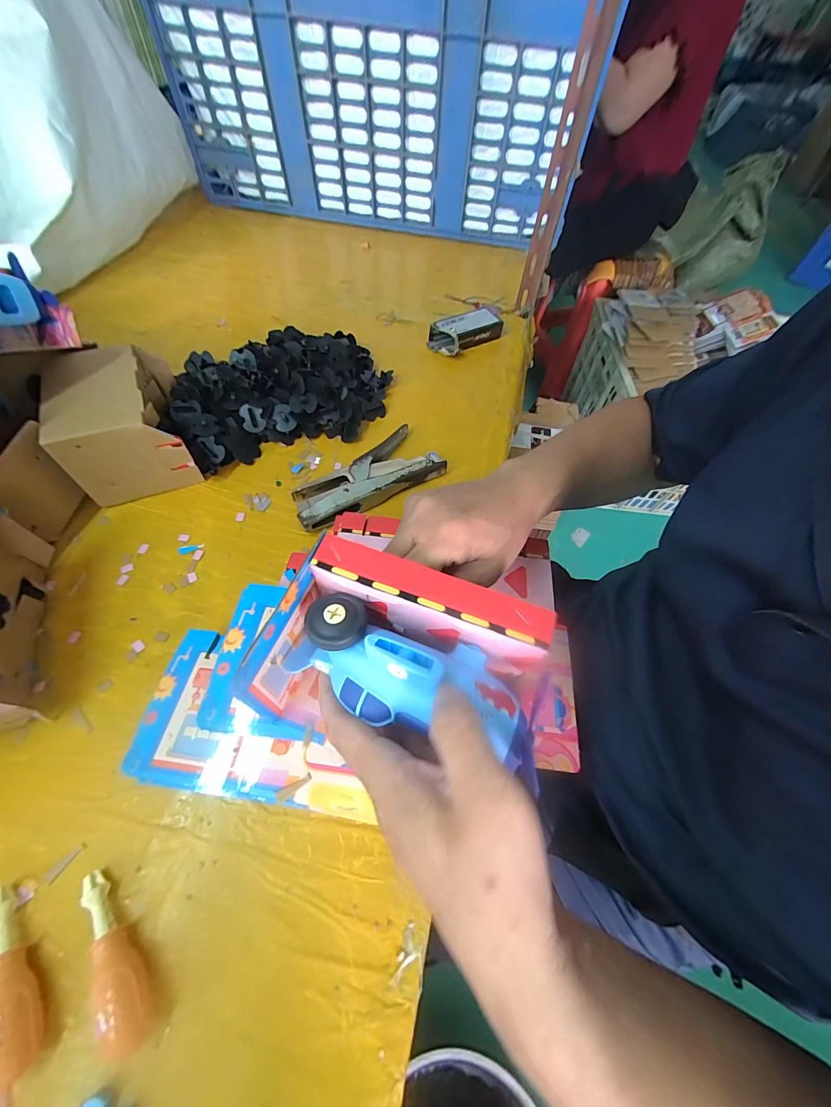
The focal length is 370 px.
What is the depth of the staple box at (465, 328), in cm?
60.5
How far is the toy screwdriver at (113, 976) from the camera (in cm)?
23.1
